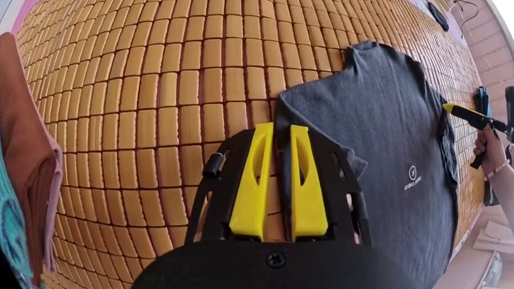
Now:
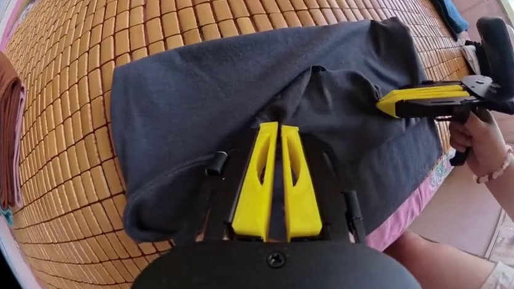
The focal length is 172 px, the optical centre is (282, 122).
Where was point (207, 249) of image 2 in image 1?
on the gripper
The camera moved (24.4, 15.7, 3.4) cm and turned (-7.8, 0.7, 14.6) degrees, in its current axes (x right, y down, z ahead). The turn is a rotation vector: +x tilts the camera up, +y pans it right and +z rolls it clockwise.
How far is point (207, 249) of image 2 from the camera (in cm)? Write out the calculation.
In image 1: it moves with the camera, so can't triangulate
Depth ≈ 4.6 cm
